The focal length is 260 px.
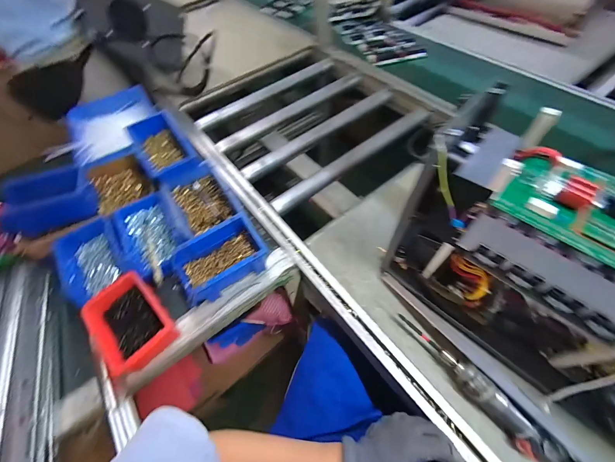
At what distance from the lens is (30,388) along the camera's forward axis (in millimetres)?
406

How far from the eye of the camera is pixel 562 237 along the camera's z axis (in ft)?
0.909

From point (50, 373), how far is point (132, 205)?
1.042 ft

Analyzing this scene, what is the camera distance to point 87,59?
832mm

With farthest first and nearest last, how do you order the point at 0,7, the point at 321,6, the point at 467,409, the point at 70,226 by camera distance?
the point at 321,6
the point at 0,7
the point at 70,226
the point at 467,409

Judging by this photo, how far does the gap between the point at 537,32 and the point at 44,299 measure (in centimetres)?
174.6

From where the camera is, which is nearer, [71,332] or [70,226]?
[71,332]

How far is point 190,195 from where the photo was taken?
584 mm

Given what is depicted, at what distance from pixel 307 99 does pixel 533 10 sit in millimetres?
957

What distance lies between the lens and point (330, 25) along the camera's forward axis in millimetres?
1097

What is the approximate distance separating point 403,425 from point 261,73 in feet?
3.718

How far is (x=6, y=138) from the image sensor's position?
1.189 meters

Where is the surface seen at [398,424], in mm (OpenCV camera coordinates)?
(121, 256, 348)

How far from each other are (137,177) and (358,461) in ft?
2.242

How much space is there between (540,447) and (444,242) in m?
0.291

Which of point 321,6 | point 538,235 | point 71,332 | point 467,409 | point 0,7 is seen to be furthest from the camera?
point 321,6

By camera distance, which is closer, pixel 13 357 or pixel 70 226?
pixel 13 357

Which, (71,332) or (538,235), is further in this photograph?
(71,332)

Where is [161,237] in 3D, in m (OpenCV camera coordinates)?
(-0.297, 0.012, 0.535)

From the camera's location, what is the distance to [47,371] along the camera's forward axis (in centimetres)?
43.5

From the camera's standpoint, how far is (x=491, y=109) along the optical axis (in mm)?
372

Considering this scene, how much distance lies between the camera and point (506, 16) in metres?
1.061

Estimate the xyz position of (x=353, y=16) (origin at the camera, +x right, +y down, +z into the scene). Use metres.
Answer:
(0.193, -0.899, 1.105)
